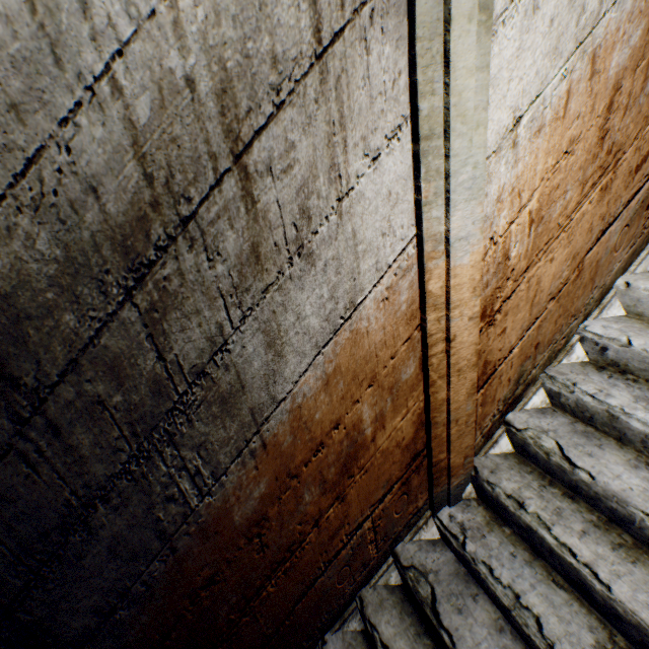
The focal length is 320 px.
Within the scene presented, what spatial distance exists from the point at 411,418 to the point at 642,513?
0.89 metres

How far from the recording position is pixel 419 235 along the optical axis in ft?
3.46

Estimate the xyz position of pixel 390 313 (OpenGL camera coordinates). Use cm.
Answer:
(23, 4, -114)

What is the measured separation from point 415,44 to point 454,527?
192cm

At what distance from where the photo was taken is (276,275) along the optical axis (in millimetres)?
918

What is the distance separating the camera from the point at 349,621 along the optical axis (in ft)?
5.58

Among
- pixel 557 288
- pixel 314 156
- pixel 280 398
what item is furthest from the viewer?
pixel 557 288

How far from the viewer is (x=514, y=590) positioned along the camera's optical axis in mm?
1334

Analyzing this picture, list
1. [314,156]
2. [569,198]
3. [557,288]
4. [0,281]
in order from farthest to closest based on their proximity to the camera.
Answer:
[557,288]
[569,198]
[314,156]
[0,281]

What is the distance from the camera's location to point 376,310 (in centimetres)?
111

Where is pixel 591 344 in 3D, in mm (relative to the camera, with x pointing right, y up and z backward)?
(1362, -101, -1654)

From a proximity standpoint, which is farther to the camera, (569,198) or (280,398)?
(569,198)

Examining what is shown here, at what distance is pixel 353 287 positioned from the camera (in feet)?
3.41

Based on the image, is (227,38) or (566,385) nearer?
(227,38)

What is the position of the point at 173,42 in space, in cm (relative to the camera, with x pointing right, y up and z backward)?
(-28, 52, -60)

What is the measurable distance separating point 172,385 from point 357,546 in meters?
1.24

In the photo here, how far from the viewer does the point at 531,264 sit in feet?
4.49

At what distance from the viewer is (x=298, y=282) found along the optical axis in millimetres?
954

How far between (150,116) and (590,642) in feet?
6.86

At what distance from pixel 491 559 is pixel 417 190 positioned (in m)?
1.59

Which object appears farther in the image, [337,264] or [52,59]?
[337,264]

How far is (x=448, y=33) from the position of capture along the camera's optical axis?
2.72 ft

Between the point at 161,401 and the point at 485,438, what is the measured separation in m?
1.56
